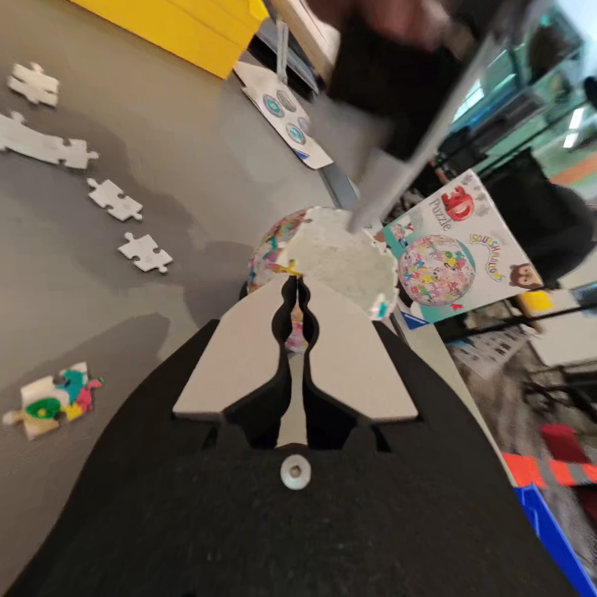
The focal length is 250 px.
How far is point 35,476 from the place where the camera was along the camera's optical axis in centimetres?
12.4

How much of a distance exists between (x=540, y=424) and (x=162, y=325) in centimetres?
479.5

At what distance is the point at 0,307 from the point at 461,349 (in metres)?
2.528

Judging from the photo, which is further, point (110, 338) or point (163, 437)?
point (110, 338)

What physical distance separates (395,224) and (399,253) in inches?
2.06

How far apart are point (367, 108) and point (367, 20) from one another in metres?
0.026

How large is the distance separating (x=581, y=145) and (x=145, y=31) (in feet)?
21.867

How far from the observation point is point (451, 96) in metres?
0.083

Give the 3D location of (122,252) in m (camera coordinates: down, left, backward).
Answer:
(-0.035, 0.135, -0.192)

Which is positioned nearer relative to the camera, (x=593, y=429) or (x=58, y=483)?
(x=58, y=483)

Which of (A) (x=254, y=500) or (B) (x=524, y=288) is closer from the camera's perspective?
(A) (x=254, y=500)

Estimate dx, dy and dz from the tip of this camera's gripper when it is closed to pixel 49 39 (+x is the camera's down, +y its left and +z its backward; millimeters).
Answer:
(-222, 223, -82)

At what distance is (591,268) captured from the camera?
177.45 inches

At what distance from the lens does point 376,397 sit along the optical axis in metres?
0.068

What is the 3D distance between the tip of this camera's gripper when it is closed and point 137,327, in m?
0.125

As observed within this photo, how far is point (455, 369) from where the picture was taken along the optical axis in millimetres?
521

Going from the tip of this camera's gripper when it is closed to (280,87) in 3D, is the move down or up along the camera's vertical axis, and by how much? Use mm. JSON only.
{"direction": "up", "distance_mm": 401}

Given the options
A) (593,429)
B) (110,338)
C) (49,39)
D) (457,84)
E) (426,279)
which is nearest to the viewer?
(457,84)

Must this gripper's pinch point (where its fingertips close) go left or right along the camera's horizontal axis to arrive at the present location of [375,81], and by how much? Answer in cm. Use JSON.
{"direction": "right", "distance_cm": 3.0}

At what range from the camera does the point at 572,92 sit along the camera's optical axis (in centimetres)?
415.3

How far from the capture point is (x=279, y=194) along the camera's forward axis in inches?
14.45

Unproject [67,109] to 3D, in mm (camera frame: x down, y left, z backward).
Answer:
(-159, 194, -210)

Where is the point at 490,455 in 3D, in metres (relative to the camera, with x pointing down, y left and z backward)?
(0.035, -0.043, -0.056)

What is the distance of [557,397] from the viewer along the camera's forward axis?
12.752ft

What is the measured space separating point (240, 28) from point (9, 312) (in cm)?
42.3

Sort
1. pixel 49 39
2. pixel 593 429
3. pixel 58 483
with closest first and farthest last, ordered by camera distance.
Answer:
1. pixel 58 483
2. pixel 49 39
3. pixel 593 429
